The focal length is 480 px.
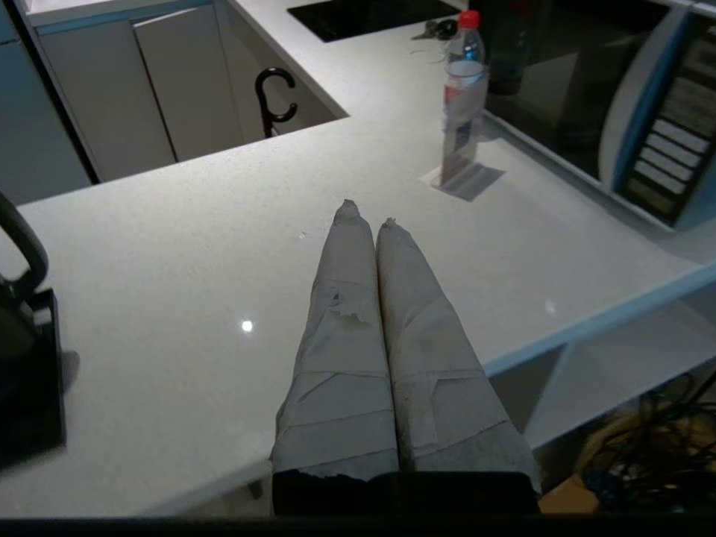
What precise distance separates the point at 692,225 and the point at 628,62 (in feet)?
0.820

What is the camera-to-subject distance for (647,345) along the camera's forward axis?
1.037 meters

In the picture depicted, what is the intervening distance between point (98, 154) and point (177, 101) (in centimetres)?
37.2

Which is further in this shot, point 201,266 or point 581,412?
point 581,412

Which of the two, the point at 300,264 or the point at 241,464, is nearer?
the point at 241,464

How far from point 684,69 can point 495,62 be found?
30.0cm

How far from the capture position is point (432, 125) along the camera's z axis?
89.1cm

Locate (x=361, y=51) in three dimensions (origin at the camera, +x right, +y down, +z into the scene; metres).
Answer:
(0.006, -0.500, 1.109)

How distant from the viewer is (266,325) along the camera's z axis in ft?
1.924

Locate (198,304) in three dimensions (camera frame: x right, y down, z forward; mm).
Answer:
(-207, 47, 608)

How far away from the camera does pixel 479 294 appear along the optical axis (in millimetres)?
621

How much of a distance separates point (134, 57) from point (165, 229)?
4.266 feet

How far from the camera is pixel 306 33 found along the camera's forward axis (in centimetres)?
119.1

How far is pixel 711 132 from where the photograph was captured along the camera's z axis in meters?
0.576

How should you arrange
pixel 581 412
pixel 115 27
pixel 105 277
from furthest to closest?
pixel 115 27 > pixel 581 412 > pixel 105 277

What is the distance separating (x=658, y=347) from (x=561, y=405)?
0.275 meters

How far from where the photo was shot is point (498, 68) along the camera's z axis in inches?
31.69

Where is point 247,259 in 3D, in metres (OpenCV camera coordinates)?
(-0.155, -0.012, 0.664)

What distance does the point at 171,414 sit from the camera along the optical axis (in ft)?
1.651

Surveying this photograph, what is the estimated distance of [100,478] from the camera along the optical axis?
0.455 metres

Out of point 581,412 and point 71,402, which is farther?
point 581,412

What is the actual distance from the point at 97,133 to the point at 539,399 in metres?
1.782

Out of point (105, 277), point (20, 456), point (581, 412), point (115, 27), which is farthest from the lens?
point (115, 27)
